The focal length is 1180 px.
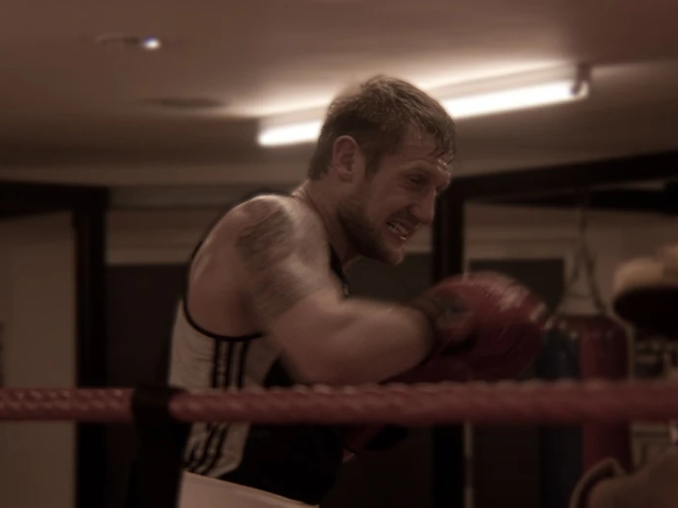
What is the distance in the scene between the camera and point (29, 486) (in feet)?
20.0

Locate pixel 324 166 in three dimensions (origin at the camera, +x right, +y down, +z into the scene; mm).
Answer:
(-18, -112, 1519)

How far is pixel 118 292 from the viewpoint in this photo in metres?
6.17

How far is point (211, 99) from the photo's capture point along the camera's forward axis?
4209 millimetres

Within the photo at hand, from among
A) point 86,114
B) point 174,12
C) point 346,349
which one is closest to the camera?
point 346,349

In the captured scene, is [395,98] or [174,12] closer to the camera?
[395,98]

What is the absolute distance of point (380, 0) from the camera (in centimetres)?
282

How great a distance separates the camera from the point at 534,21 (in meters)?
3.05

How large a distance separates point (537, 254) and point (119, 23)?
10.2 ft

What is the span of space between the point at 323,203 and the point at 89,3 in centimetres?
160

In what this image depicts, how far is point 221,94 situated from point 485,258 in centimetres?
209

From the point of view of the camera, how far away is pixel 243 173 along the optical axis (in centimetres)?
580

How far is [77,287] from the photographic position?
4611mm

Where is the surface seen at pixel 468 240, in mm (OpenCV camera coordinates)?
(632, -64, 5774)

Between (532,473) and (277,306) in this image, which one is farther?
(532,473)

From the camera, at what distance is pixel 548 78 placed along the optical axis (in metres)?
3.64

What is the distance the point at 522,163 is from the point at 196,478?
434cm

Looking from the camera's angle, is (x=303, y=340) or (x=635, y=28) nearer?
(x=303, y=340)

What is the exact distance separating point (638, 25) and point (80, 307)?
246cm

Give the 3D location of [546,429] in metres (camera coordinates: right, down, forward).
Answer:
(0.80, 0.68, 4.53)

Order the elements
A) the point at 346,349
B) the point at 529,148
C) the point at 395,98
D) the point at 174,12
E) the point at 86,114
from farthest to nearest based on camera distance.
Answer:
the point at 529,148
the point at 86,114
the point at 174,12
the point at 395,98
the point at 346,349

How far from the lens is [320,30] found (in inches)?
123

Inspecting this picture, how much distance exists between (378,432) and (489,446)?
4.36 m
